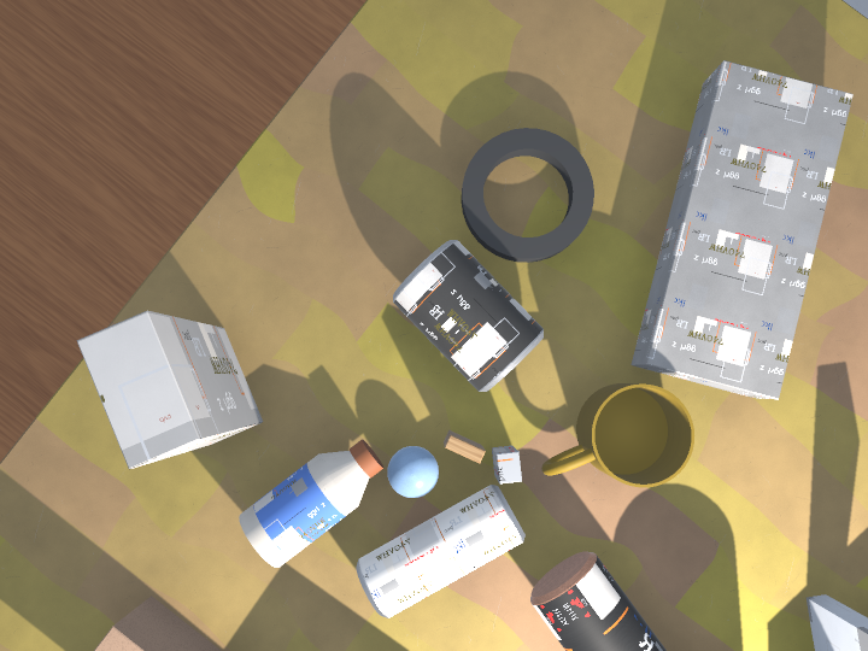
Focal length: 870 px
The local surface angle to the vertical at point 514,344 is 77°.
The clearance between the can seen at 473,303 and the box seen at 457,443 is 0.040 m.
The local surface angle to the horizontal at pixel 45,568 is 0°.
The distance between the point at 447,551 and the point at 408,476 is 0.067 m.
